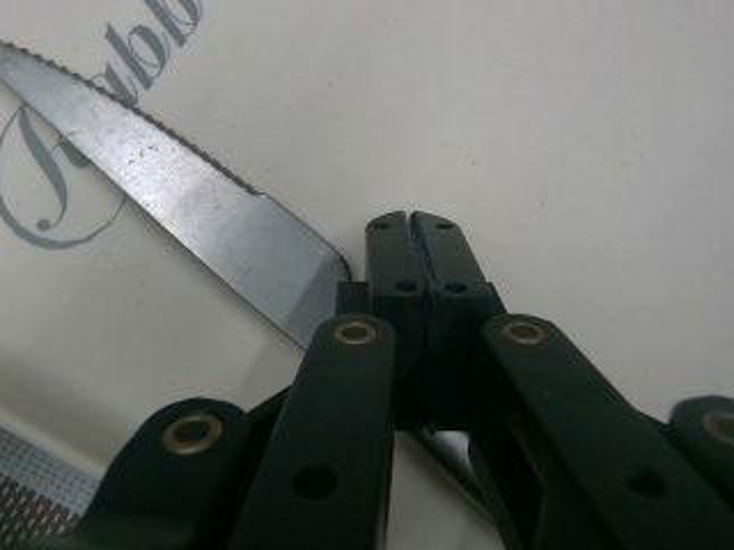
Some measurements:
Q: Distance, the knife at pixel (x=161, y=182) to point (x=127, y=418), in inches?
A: 2.0 in.
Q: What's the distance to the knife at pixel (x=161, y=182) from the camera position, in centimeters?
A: 10.9 cm.
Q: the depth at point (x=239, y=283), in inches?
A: 4.2 in.
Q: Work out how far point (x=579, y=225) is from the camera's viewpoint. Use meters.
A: 0.122 m.
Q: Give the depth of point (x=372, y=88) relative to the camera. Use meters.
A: 0.123 m.
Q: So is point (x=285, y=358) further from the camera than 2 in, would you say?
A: Yes.
